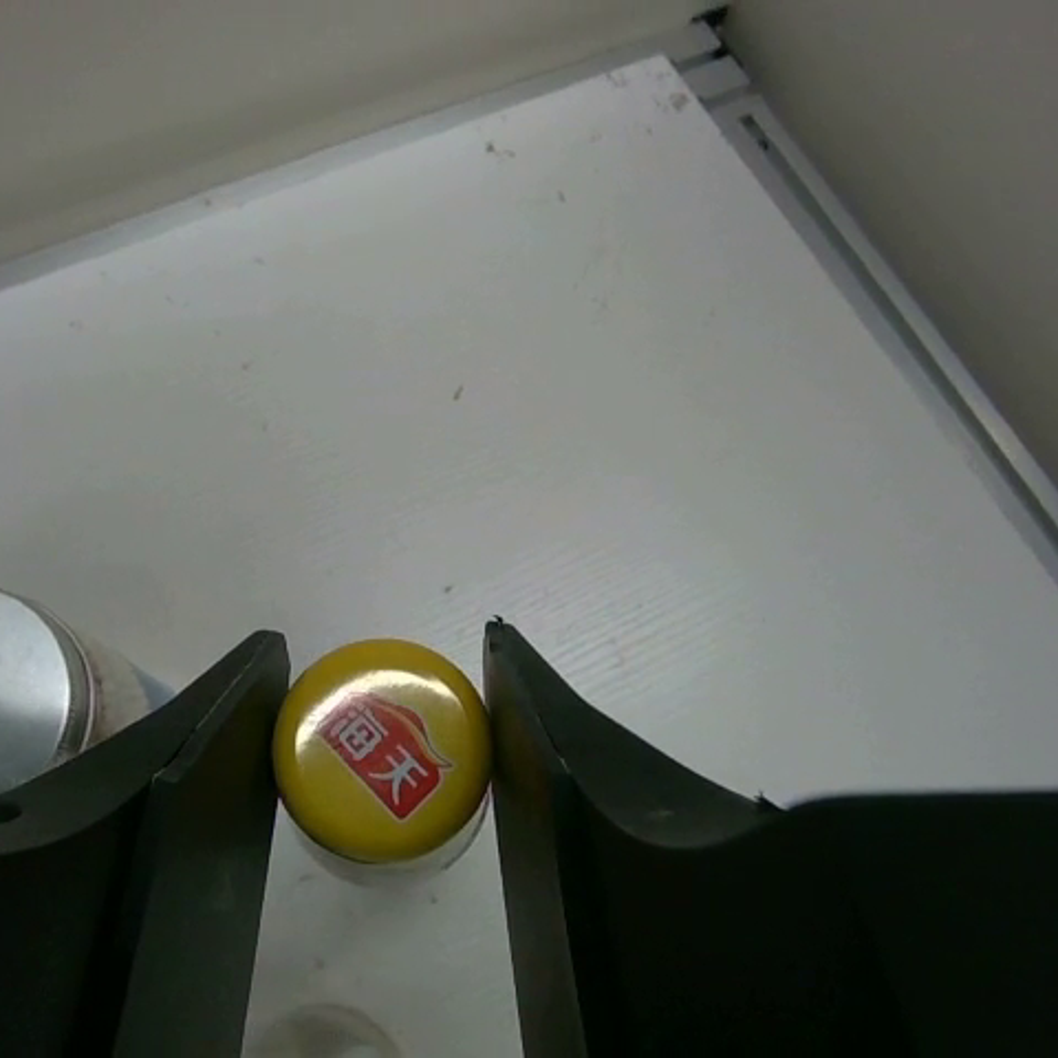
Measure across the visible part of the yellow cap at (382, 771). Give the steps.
True span ≈ 3.3 cm
Opposite edges: (382, 640), (382, 862)
Apparent span = 862 - 640 = 222 px
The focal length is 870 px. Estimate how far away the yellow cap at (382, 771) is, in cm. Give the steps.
Distance = focal length × true span / apparent span = 870 × 3.3 / 222 = 12.9 cm
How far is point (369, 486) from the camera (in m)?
0.371
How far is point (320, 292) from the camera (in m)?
0.405
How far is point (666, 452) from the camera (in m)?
0.377
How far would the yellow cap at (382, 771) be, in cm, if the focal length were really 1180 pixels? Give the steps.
Distance = focal length × true span / apparent span = 1180 × 3.3 / 222 = 17.5 cm
